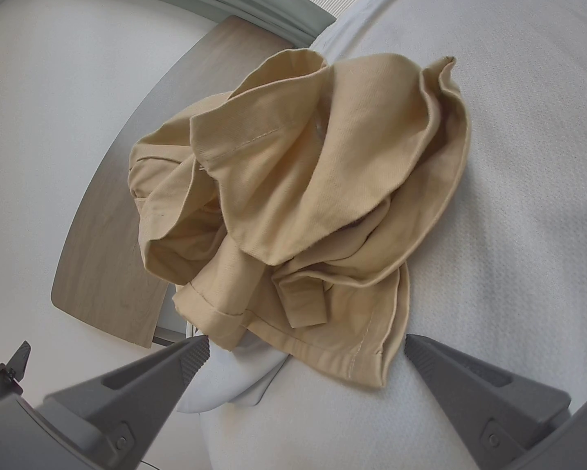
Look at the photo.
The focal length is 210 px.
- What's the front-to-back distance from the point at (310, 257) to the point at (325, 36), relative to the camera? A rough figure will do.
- 54 cm
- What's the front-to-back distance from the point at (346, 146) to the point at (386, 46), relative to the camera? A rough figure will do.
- 13 cm
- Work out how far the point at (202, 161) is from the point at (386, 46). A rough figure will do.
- 28 cm
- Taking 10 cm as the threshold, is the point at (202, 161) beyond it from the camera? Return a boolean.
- false
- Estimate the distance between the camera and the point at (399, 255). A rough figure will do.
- 8 cm
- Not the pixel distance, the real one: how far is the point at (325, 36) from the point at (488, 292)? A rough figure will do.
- 99 cm
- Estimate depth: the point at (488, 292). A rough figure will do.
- 6 cm
